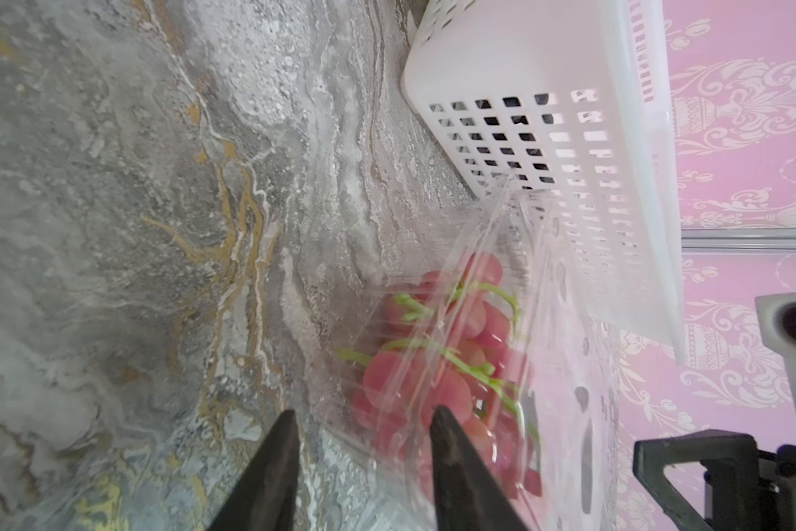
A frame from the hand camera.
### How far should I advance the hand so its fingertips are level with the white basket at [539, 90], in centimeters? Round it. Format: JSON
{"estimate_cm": 9}

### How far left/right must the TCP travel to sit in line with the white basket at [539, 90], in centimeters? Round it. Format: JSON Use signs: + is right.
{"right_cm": 7}

